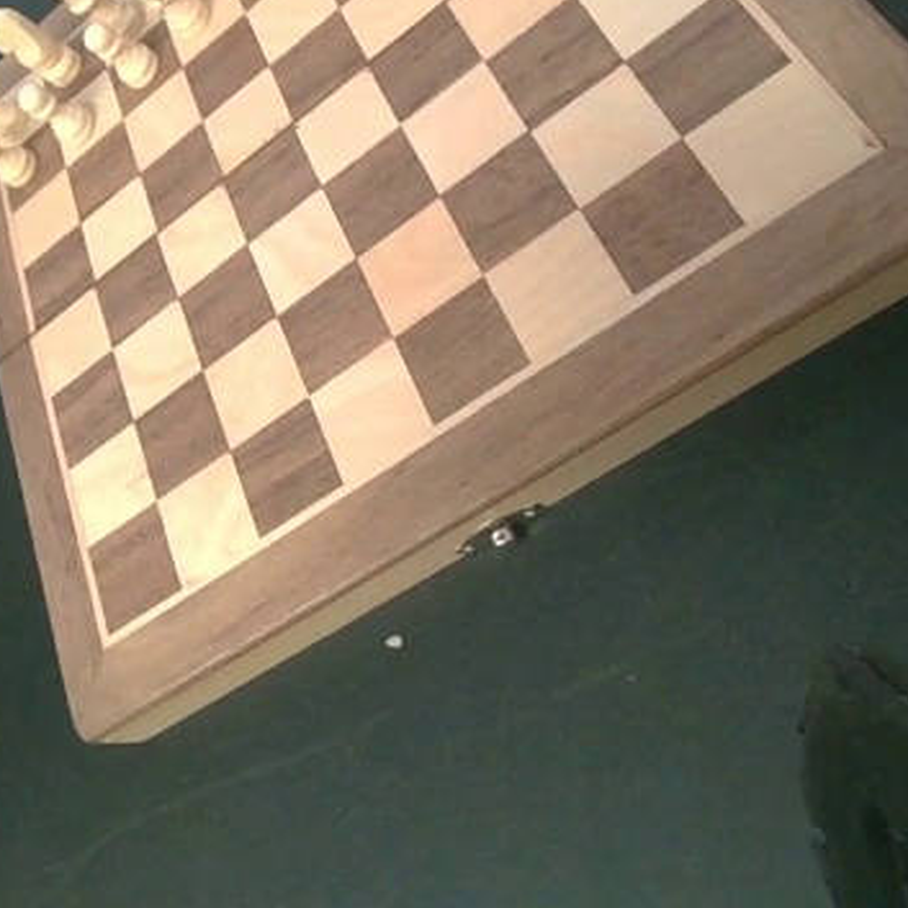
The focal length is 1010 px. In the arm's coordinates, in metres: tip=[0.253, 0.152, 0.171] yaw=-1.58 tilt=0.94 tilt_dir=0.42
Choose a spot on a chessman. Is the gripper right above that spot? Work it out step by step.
Chessman: pixel (111, 19)
Spot straight below the gripper: (753, 731)
Error right in the picture ≈ -0.188 m
Error up in the picture ≈ 0.251 m
Picture right, in the arm's axes = (cos(yaw), sin(yaw)) = (cos(-1.58), sin(-1.58)) = (-0.009, -1.000)
Picture up, in the arm's axes = (-sin(yaw), cos(yaw)) = (1.000, -0.009)
Move = error right · picture right + error up · picture up = -0.188 · (-0.009, -1.000) + 0.251 · (1.000, -0.009) = (0.253, 0.186) m
Goal = tip + move = (0.253, 0.152) + (0.253, 0.186) = (0.506, 0.338) m
Distance to move = √(0.253² + 0.186²) = 0.314 m
Lined up (within 0.02 m)? 0.314 ≥ 0.02, so no
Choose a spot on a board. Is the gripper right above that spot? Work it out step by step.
Board: pixel (554, 147)
Spot straight below the gripper: (753, 731)
Error right in the picture ≈ -0.026 m
Error up in the picture ≈ 0.147 m
Picture right, in the arm's axes = (cos(yaw), sin(yaw)) = (cos(-1.58), sin(-1.58)) = (-0.009, -1.000)
Picture up, in the arm's axes = (-sin(yaw), cos(yaw)) = (1.000, -0.009)
Move = error right · picture right + error up · picture up = -0.026 · (-0.009, -1.000) + 0.147 · (1.000, -0.009) = (0.147, 0.025) m
Goal = tip + move = (0.253, 0.152) + (0.147, 0.025) = (0.400, 0.177) m
Distance to move = √(0.147² + 0.025²) = 0.149 m
Lined up (within 0.02 m)? 0.149 ≥ 0.02, so no
